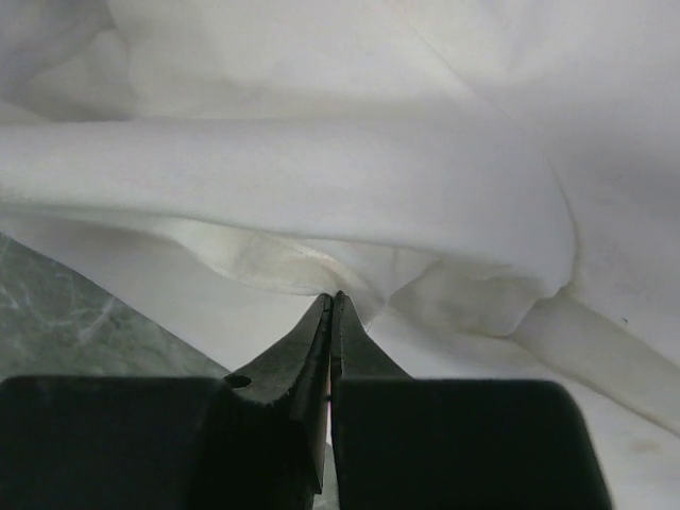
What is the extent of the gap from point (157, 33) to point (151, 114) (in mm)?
32

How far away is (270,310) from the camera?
0.653 ft

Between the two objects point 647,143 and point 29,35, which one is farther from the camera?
point 29,35

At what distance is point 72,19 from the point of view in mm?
171

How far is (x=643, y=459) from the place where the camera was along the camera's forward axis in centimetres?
17.7

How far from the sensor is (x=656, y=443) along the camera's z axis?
173 mm

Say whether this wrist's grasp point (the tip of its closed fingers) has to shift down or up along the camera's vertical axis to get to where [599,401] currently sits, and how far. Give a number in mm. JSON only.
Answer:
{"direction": "down", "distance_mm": 43}

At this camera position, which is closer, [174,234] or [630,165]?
[630,165]

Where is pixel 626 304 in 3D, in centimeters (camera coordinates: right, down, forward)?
(10.4, 1.9, 15.5)

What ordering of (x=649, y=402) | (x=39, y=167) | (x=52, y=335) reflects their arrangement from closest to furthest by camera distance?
1. (x=39, y=167)
2. (x=649, y=402)
3. (x=52, y=335)

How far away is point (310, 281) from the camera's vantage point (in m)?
0.17

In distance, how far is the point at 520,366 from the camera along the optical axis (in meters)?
0.17

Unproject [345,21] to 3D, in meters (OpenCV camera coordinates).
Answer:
(-0.001, -0.080, 0.144)

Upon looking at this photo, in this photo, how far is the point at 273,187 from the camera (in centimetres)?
14.0

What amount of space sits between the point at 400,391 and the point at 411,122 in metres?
0.13

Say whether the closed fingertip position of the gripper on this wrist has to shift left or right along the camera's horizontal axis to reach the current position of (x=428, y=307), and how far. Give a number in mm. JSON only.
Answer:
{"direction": "right", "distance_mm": 38}

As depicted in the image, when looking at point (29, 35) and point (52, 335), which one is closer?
point (29, 35)

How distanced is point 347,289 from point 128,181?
0.281 ft

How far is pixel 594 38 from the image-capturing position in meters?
0.13

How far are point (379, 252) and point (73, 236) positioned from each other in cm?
15.8

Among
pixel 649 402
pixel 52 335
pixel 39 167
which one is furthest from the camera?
pixel 52 335

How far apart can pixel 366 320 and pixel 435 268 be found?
1.38 inches

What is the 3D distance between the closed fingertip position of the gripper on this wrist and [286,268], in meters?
0.03

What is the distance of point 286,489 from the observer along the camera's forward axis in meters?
0.06

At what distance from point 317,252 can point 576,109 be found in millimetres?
104

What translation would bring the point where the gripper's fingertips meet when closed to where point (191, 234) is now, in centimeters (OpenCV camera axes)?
(-6.2, -2.6, 3.0)

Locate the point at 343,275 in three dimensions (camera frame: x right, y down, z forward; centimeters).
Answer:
(-0.2, 0.9, 16.2)
